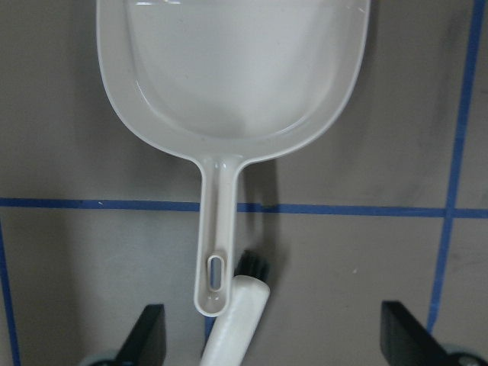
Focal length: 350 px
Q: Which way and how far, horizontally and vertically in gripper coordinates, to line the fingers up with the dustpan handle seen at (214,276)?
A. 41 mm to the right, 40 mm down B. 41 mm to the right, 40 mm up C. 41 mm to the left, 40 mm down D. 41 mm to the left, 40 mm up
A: C
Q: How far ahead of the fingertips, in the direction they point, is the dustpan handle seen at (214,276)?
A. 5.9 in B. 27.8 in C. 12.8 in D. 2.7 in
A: A
